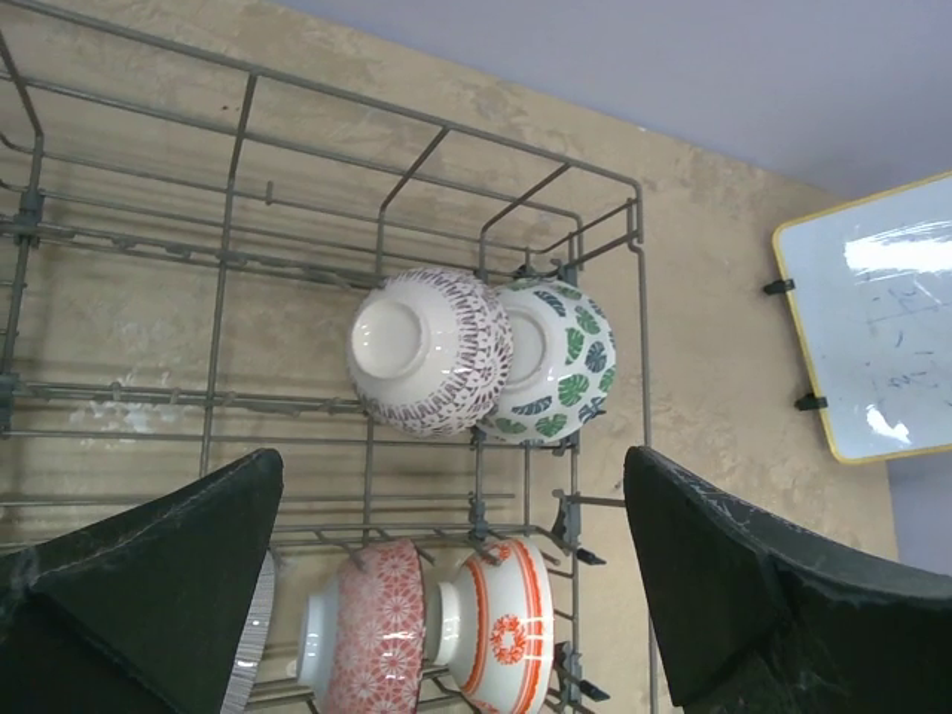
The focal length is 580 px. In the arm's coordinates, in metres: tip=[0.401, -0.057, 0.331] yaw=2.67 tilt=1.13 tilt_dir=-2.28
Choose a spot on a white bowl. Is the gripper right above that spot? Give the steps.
White bowl: at (432, 335)
Spot straight below the gripper: (274, 486)
Gap right in the image ≈ 0.059 m
Gap up in the image ≈ 0.082 m
Image right, in the arm's axes = (cos(yaw), sin(yaw)) = (cos(2.67), sin(2.67)) = (-0.891, 0.454)
Image up, in the arm's axes = (-sin(yaw), cos(yaw)) = (-0.454, -0.891)
Move = gap right × image right + gap up × image up = 0.059 × (-0.891, 0.454) + 0.082 × (-0.454, -0.891) = (-0.090, -0.046) m
Target = tip + move = (0.401, -0.057) + (-0.090, -0.046) = (0.311, -0.103) m
Length of the move = √((-0.090)² + (-0.046)²) = 0.101 m
Lined up (within 0.02 m)? 0.101 ≥ 0.02, so no
